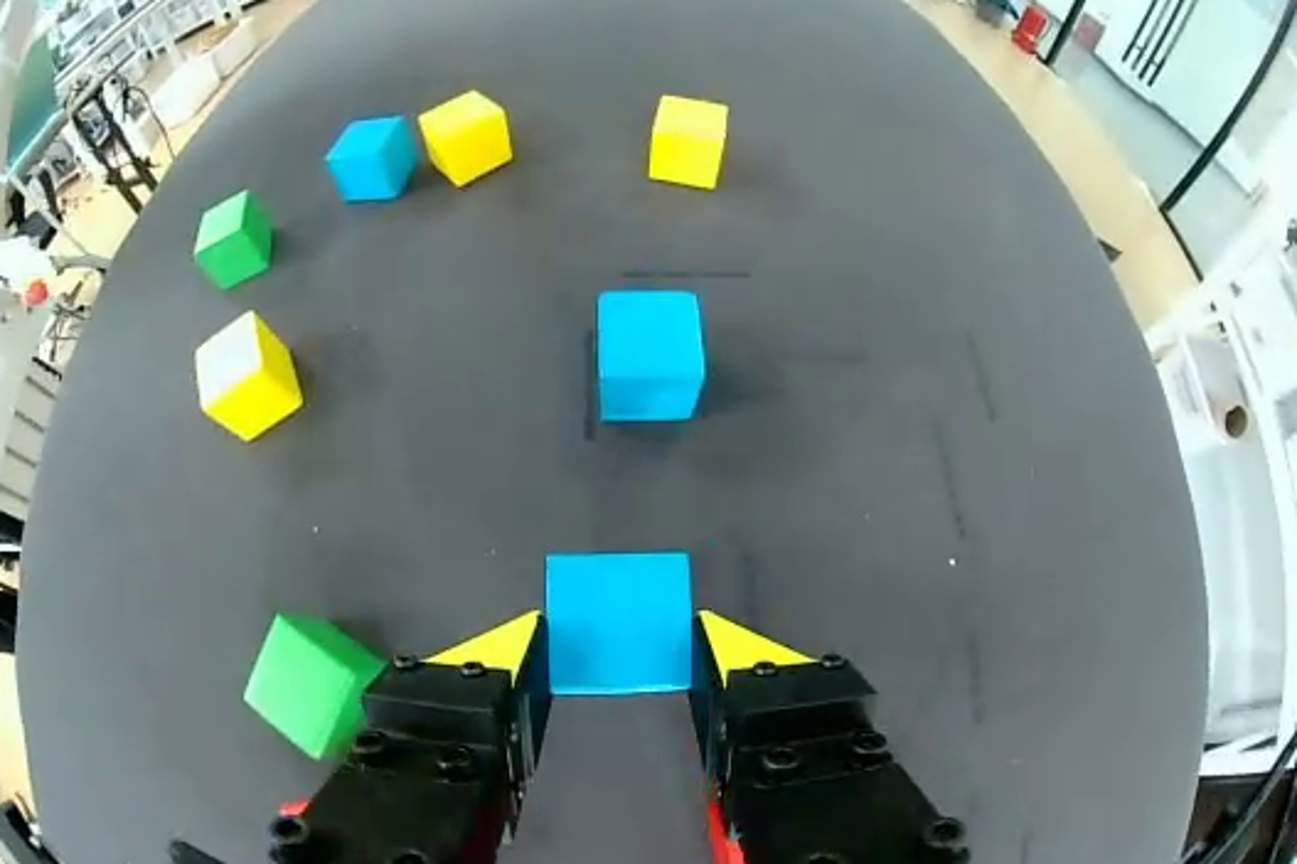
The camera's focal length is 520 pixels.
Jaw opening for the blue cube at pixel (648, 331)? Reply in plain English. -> The span of the blue cube at pixel (648, 331) from edge to edge is 0.029 m.
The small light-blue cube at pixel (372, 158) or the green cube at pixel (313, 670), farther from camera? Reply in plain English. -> Comparing the small light-blue cube at pixel (372, 158) with the green cube at pixel (313, 670), the object at greater depth is the small light-blue cube.
